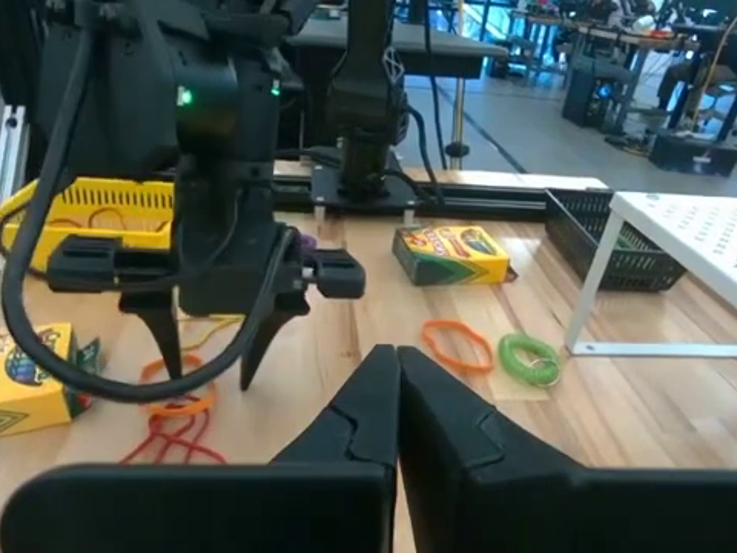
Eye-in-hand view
the yellow-and-green crayon box seen at <446, 254> measured length:
10.8 cm
camera range to the yellow-and-green crayon box seen at <446, 254>:
47.8 cm
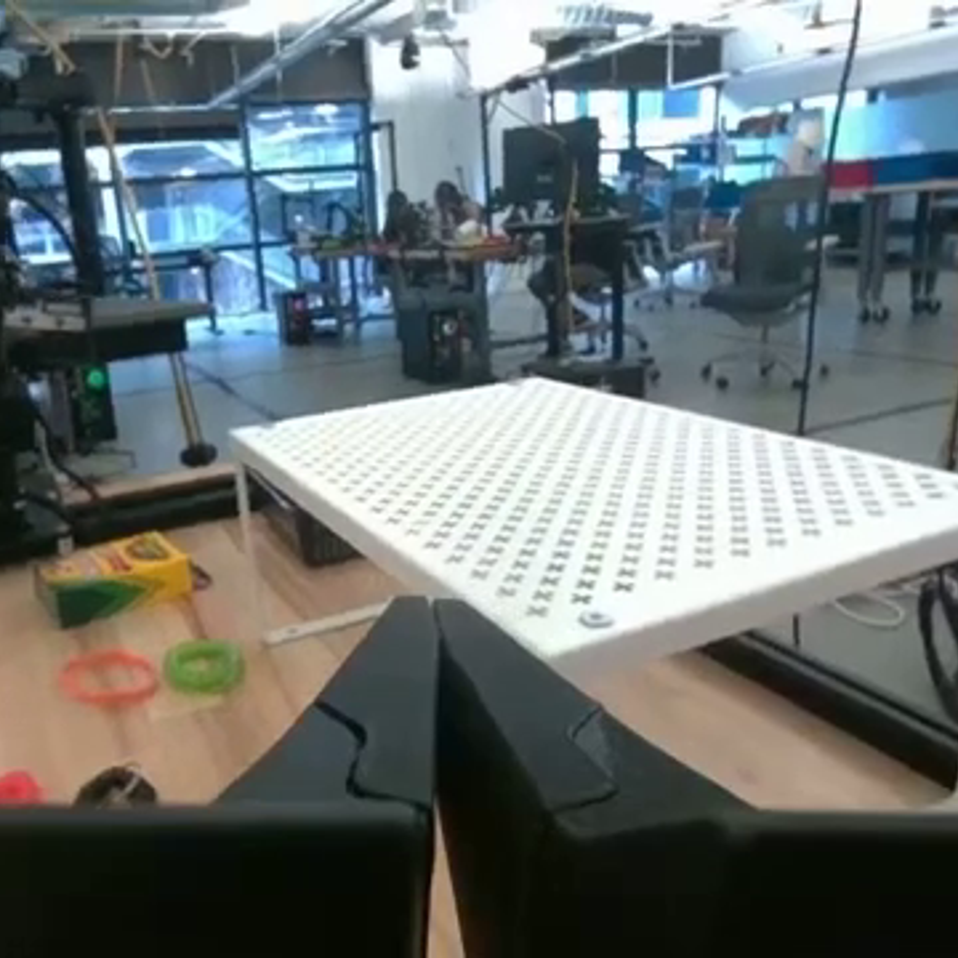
camera range to the white perforated stand:
31.0 cm
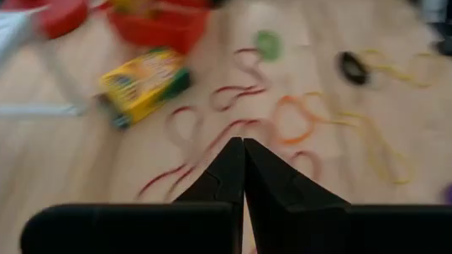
camera range to the red basket:
36.0 cm
